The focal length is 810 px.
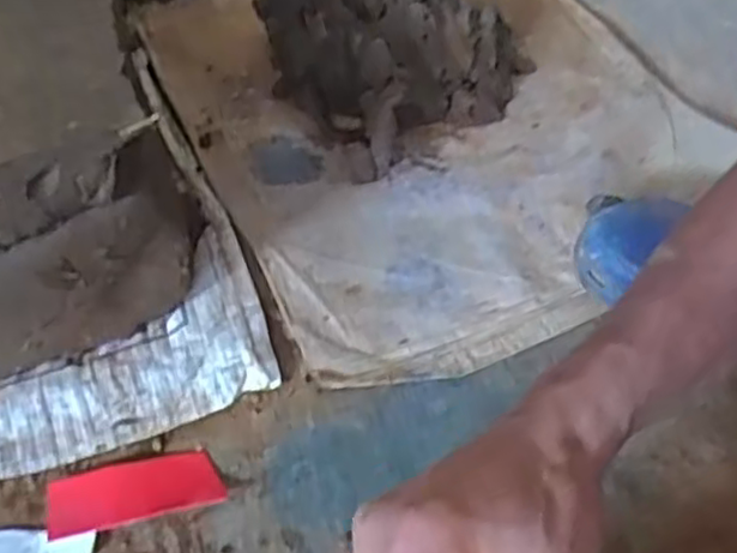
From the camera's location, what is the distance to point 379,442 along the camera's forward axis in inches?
21.79

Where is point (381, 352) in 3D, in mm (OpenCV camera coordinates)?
(10, 56, 597)

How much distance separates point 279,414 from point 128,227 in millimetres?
162

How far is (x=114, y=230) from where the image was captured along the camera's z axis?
529 mm

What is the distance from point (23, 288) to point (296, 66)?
1.097 feet

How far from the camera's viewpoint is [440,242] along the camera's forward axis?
662 millimetres

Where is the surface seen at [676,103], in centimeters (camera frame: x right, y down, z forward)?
(29.7, -16.7, 76.2)

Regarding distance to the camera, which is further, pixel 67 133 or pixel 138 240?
pixel 138 240

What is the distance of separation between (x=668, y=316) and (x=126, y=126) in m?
0.314

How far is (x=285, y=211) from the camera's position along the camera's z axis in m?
0.688

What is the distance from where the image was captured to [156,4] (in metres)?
0.905

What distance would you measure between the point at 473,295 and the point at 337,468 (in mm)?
176

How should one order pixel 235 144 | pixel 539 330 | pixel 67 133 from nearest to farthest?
pixel 67 133 < pixel 539 330 < pixel 235 144

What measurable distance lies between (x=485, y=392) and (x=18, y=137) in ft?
1.114

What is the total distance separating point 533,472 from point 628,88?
0.594 meters

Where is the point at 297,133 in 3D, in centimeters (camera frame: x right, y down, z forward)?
(-6.4, -13.1, 75.5)

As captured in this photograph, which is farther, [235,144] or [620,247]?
[235,144]

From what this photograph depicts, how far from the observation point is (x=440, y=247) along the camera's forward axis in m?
0.658

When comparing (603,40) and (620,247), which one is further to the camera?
(603,40)

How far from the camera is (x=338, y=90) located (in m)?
0.773

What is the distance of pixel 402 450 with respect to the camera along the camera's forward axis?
551 millimetres

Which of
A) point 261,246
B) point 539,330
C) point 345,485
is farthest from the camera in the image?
point 261,246

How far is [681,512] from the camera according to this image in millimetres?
498
